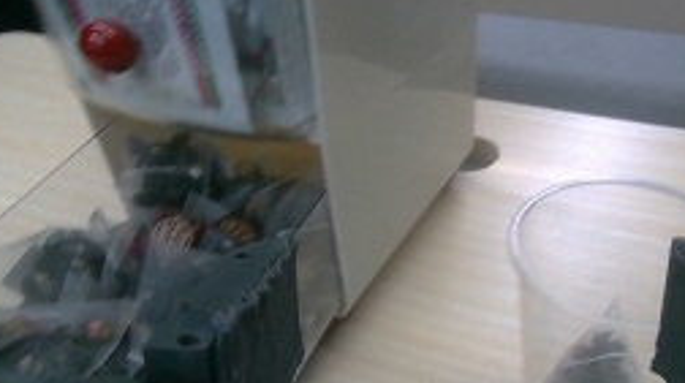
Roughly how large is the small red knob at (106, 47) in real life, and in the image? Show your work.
True size ≈ 1.6 cm
Endpoints: (91, 63), (127, 27)
Size in the image = √((127 - 91)² + (63 - 27)²) = 51 px
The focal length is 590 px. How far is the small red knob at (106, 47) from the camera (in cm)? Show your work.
Depth = focal length · true size / size in the image = 590 · 1.6 / 51 = 18.5 cm
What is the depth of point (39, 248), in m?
0.23
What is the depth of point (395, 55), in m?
0.24
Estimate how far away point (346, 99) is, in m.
0.21
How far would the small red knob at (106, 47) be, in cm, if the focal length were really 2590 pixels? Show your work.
Depth = focal length · true size / size in the image = 2590 · 1.6 / 51 = 81.3 cm
